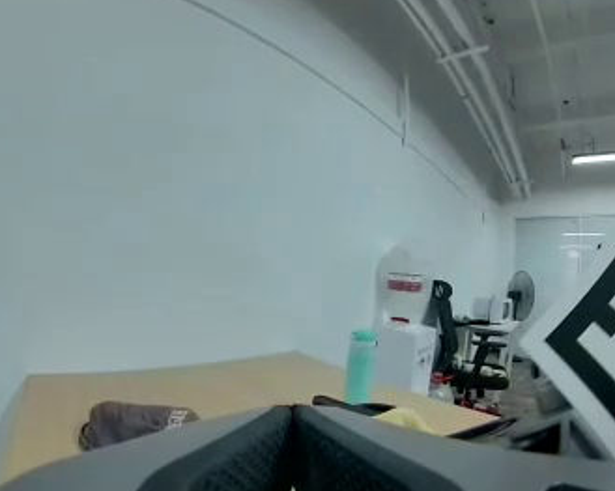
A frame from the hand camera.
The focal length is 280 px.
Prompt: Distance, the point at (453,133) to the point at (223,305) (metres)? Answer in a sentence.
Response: distance from the point at (453,133) to the point at (223,305) is roughly 3.18m

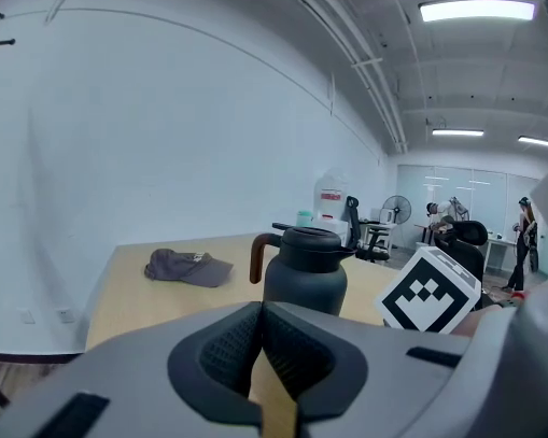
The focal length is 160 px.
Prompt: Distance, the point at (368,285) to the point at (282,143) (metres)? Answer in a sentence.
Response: distance from the point at (368,285) to the point at (282,143) is roughly 1.23m

